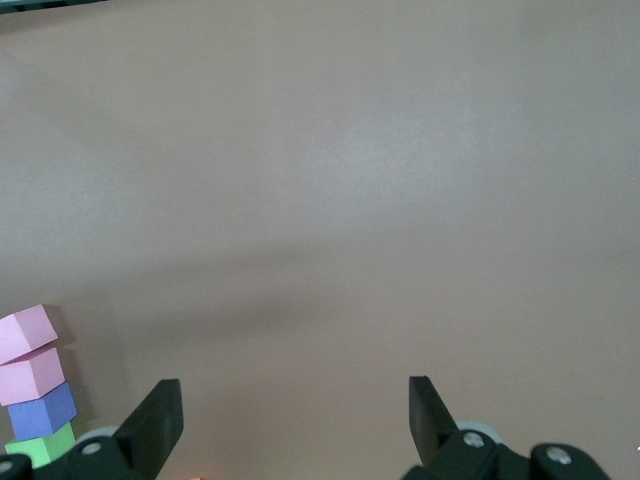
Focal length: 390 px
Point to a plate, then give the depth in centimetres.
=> I can't spot any plate.
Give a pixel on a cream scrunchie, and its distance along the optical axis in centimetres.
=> I don't see any cream scrunchie in this image.
